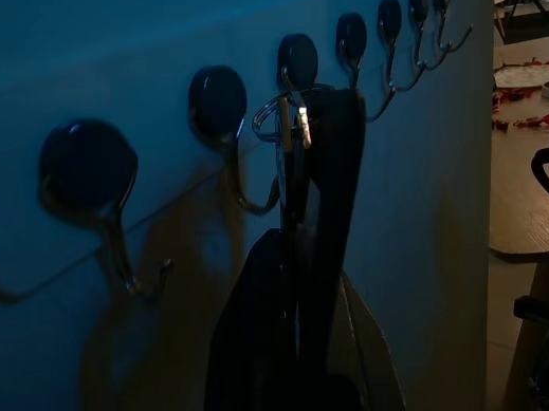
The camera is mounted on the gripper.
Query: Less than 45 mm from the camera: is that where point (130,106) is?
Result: No.
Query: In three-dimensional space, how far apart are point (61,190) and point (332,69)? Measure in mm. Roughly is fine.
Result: approx 121 mm
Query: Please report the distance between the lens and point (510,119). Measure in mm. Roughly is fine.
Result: Roughly 820 mm.
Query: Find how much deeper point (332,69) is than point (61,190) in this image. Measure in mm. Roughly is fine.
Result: Estimated 86 mm.
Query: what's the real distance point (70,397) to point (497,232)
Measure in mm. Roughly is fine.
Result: Just about 533 mm.
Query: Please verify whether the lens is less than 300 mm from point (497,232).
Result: No.
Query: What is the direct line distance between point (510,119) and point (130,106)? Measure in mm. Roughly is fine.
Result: About 883 mm.
